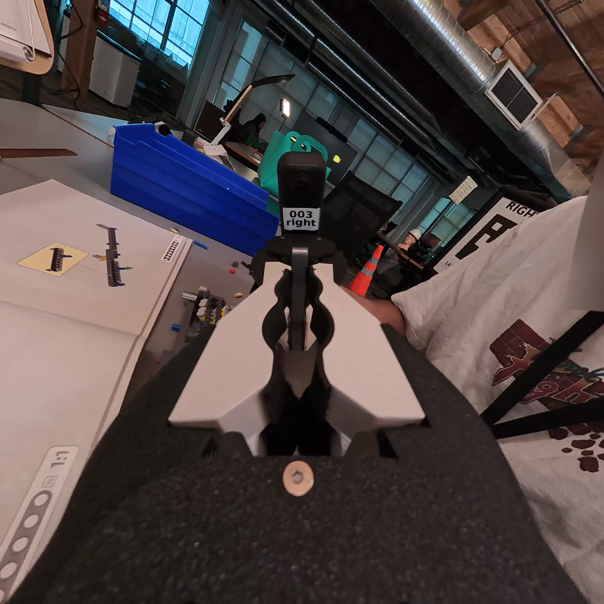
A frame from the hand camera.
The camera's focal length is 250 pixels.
- Estimate the true distance between the spot at [508, 8] and the spot at [208, 121]. Answer in meters.
- 4.50 m
- Estimate the true distance between the spot at [523, 364] and the spot at [126, 14]. Answer in meters.
- 7.21 m
- Estimate the true distance between the spot at [329, 8] and the spot at [422, 290]. Answer in meters.
- 5.73 m
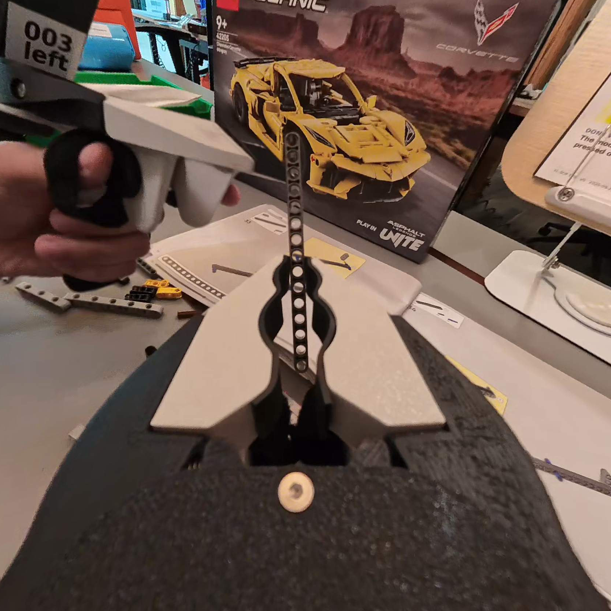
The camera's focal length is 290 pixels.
- Estimate the true distance between the spot at [342, 61] and the spot at [610, 311]. Answer in meters.
- 0.44 m
- Estimate the true distance between the spot at [478, 34] and the spot at [298, 333]. Answer in meters.
- 0.31 m
- Estimate the true distance between the spot at [294, 407] and the spot at [106, 308]. Answer in meters.
- 0.19 m
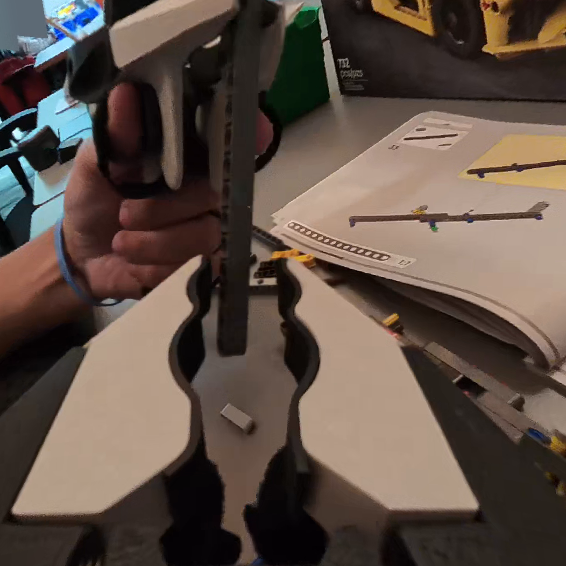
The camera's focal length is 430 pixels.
- Estimate the true distance between the spot at [558, 99] and the spot at [267, 46]. Answer in meters.
- 0.35 m
- Estimate the true distance between the spot at [157, 23] and the spot at [302, 371]. Answer in meters.
- 0.12 m
- Estimate the true distance between the spot at [268, 243] and the spot at [22, 119]. Answer in meters.
- 1.53 m
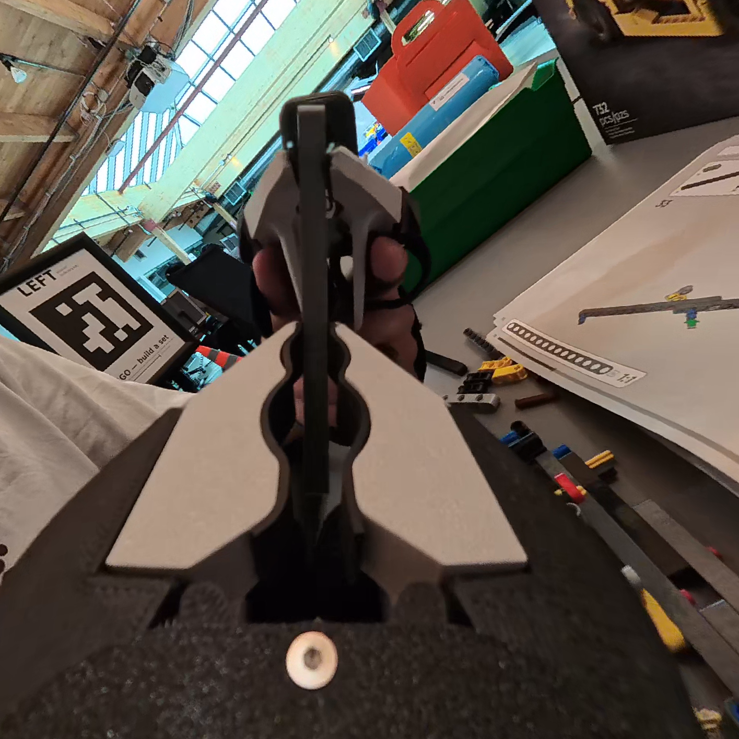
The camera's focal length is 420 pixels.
- Estimate the true distance between the spot at [173, 80] and the spot at [485, 524]. Answer in meters.
- 5.43 m
- Estimate the true distance between the spot at [345, 713] and the spot at [479, 525]. Answer in meters.
- 0.04 m
- Estimate the true distance between the spot at [63, 135] and the spot at [327, 330]. Answer in meters.
- 5.90 m
